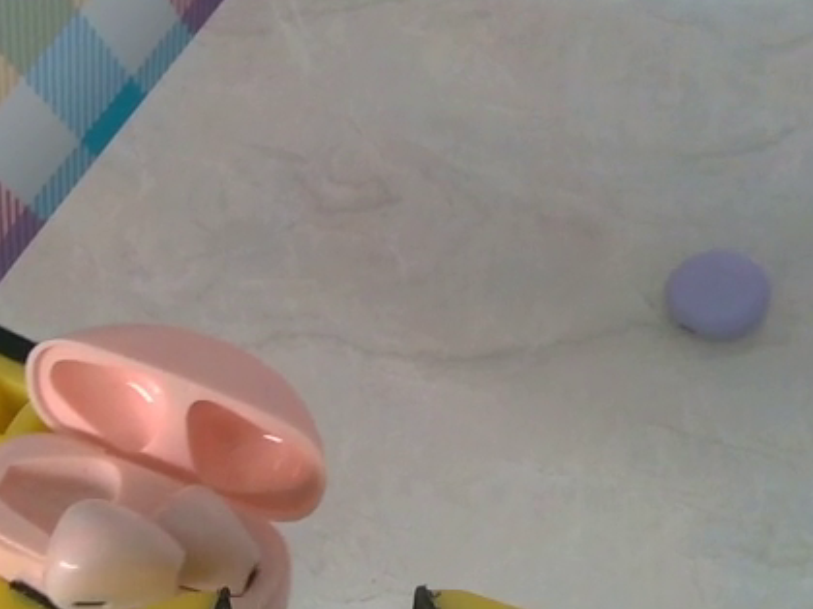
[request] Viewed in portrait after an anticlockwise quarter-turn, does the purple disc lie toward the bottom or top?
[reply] top
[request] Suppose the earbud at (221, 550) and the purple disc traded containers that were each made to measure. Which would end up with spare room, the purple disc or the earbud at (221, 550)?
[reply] the earbud
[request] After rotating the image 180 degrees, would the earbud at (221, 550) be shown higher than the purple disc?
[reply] yes
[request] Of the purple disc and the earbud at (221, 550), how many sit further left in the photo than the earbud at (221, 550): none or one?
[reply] none
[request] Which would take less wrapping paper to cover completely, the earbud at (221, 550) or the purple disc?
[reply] the earbud
